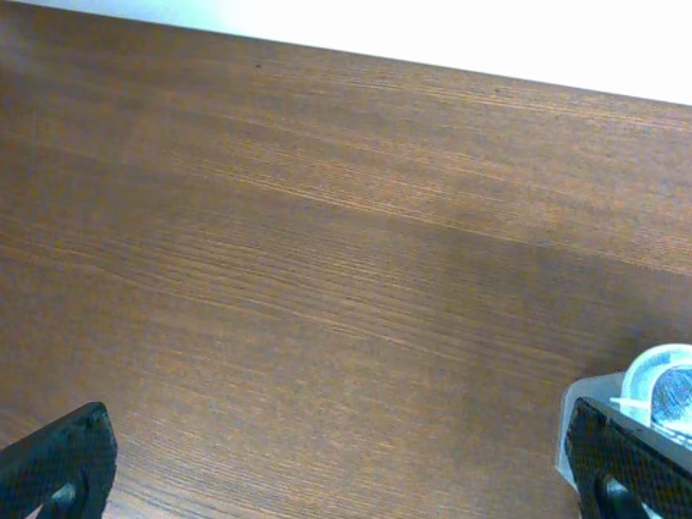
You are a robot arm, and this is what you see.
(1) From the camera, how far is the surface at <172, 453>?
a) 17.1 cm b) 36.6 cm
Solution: b) 36.6 cm
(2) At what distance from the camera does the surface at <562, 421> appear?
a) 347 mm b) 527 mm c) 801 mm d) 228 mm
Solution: a) 347 mm
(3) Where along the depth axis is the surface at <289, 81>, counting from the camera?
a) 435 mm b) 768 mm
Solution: a) 435 mm
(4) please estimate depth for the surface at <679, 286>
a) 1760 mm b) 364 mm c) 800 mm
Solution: b) 364 mm
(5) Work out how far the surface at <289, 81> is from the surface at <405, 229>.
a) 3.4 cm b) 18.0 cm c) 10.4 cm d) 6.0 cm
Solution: b) 18.0 cm
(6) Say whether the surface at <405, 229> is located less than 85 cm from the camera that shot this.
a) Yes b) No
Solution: a) Yes
